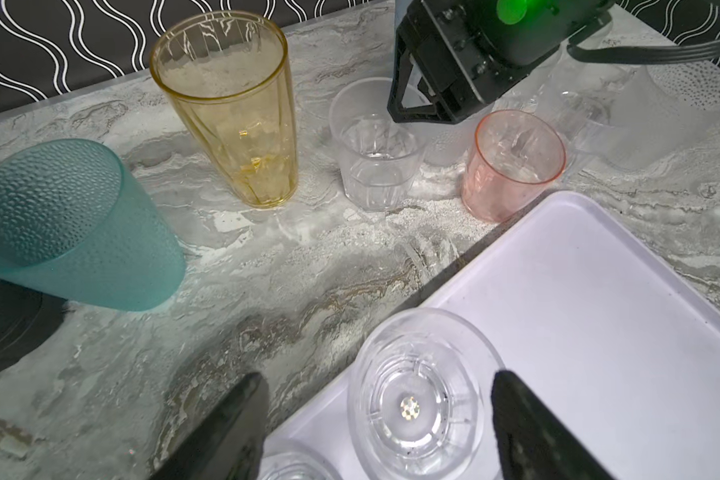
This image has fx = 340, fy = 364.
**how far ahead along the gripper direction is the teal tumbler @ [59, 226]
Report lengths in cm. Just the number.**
12.7

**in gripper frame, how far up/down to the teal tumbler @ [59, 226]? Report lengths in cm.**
down by 2.7

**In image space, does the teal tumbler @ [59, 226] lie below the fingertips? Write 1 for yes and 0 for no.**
0

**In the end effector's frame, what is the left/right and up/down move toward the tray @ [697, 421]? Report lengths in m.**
right by 0.231 / down by 0.162

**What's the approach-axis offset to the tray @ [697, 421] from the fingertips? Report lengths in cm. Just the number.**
9.0

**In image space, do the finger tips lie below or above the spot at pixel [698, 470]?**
above

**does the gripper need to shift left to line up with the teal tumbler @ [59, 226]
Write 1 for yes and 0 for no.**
1

